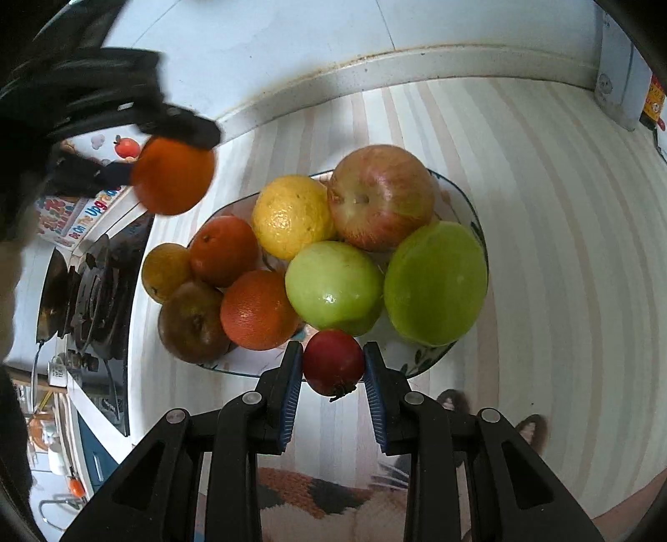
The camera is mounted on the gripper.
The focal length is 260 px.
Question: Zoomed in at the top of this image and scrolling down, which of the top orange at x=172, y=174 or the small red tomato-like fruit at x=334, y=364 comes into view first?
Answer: the top orange

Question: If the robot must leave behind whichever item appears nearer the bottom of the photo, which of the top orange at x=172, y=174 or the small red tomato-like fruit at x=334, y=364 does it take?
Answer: the top orange

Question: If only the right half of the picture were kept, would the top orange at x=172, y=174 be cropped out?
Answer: yes

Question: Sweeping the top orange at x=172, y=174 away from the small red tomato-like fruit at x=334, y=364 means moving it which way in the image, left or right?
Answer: left

